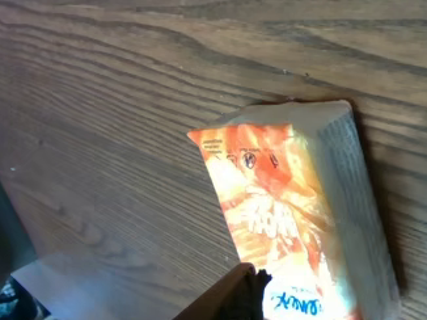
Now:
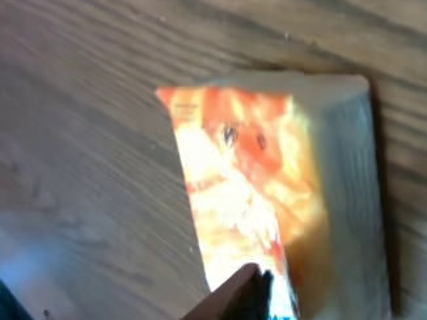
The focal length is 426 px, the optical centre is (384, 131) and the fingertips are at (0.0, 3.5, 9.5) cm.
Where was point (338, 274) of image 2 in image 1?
[347, 258]
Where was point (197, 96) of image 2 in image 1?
[220, 133]
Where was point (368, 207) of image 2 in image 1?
[364, 200]
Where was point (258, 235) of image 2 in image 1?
[281, 235]
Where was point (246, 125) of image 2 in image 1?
[261, 150]
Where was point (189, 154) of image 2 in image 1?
[219, 179]
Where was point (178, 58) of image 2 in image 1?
[197, 97]
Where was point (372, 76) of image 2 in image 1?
[352, 98]
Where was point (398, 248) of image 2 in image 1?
[395, 230]
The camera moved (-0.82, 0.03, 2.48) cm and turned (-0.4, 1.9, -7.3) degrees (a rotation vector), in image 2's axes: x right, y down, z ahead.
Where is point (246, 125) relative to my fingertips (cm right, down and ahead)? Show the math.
Match in image 1: (261, 150)
Lens distortion: small
Corrected for the turn = (261, 150) rotated by (0.4, -1.9, 7.3) degrees = (244, 130)
Disparity in y = 130 - 125 = 5 px, too small to triangulate
Estimated depth ≈ 9.0 cm
Right of the camera = (x - centre x) · depth / focal length = (246 - 384) · 9.0 / 426 = -2.9 cm
Down from the camera = (y - centre y) · depth / focal length = (125 - 131) · 9.0 / 426 = -0.1 cm
Offset = (right, down, depth) - fingertips = (-2.9, -0.1, 9.0) - (0.0, 3.5, 9.5) = (-2.9, -3.6, -0.5) cm
Between the fingers? no
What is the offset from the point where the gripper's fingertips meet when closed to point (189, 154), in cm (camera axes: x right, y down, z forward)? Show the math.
Match in image 1: (219, 179)
Lens distortion: small
Corrected for the turn = (219, 179) rotated by (0.4, -1.9, 7.3) degrees = (198, 154)
Disparity in x = 198 - 189 = 9 px, too small to triangulate
Estimated depth ≈ 10.7 cm
Right of the camera = (x - centre x) · depth / focal length = (189 - 384) · 10.7 / 426 = -4.9 cm
Down from the camera = (y - centre y) · depth / focal length = (154 - 131) · 10.7 / 426 = 0.6 cm
Offset = (right, down, depth) - fingertips = (-4.9, 0.6, 10.7) - (0.0, 3.5, 9.5) = (-4.9, -2.9, 1.2) cm
Between the fingers? no
